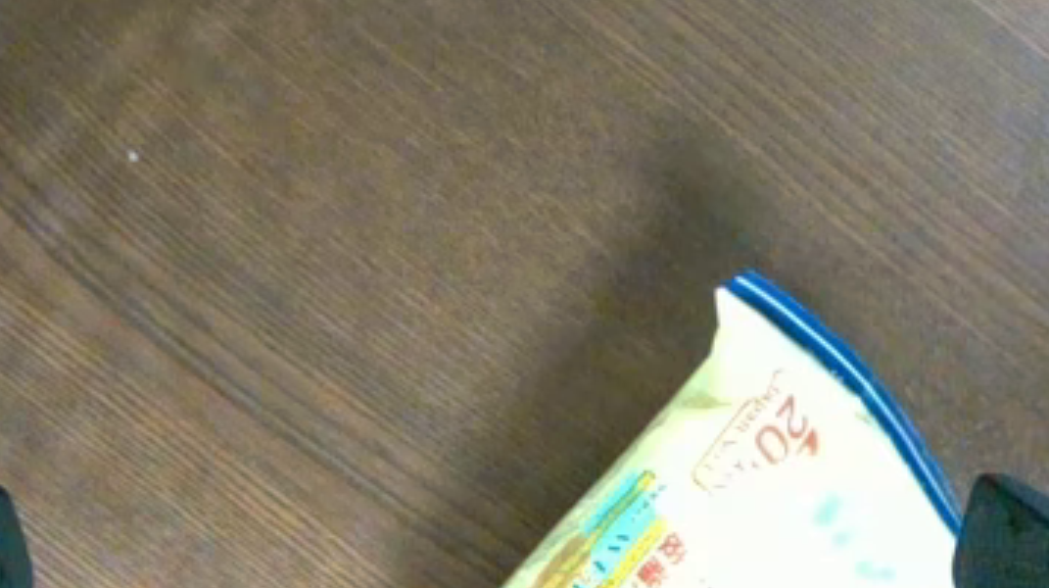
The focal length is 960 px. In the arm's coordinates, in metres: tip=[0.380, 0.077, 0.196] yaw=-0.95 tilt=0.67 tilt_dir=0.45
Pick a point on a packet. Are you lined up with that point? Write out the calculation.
Packet: at (741, 574)
Spot straight below the gripper: (401, 441)
Error right in the image ≈ 0.093 m
Error up in the image ≈ -0.035 m
Image right, in the arm's axes = (cos(yaw), sin(yaw)) = (cos(-0.95), sin(-0.95)) = (0.582, -0.813)
Image up, in the arm's axes = (-sin(yaw), cos(yaw)) = (0.813, 0.582)
Move = error right × image right + error up × image up = 0.093 × (0.582, -0.813) + (-0.035) × (0.813, 0.582) = (0.026, -0.096) m
Target = tip + move = (0.380, 0.077) + (0.026, -0.096) = (0.406, -0.019) m
Length of the move = √(0.026² + (-0.096)²) = 0.099 m
Lined up (within 0.02 m)? 0.099 ≥ 0.02, so no
